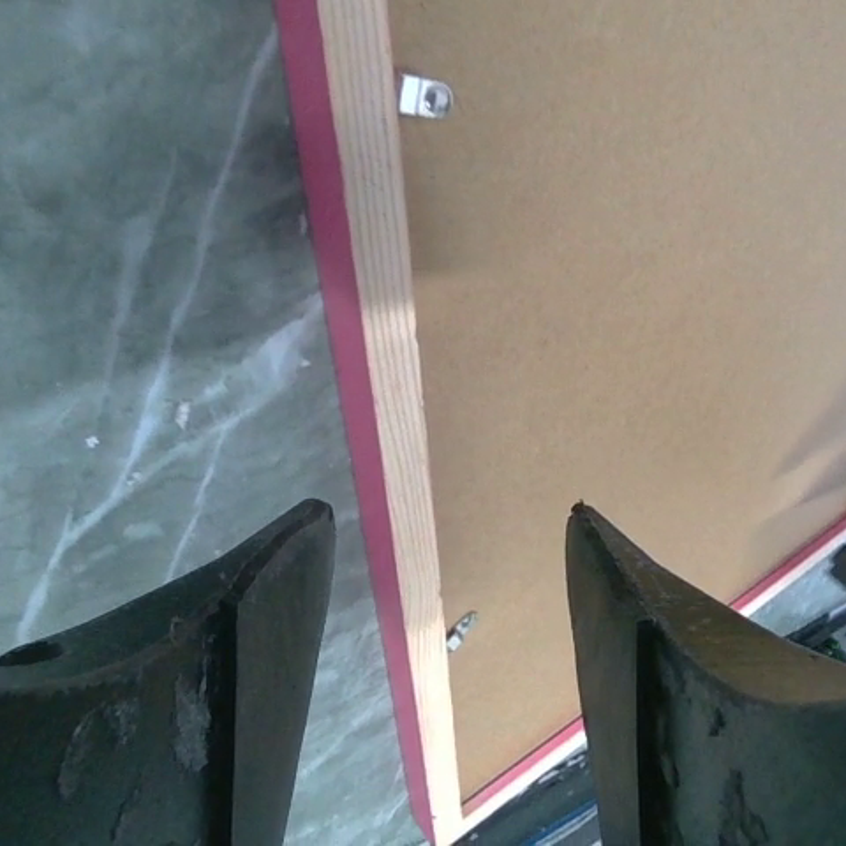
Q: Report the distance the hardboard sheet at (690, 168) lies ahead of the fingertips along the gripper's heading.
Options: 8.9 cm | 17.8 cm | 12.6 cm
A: 12.6 cm
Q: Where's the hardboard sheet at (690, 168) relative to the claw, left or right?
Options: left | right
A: right
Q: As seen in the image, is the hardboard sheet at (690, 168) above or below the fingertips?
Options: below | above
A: above
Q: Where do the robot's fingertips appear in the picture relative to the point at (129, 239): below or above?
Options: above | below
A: below
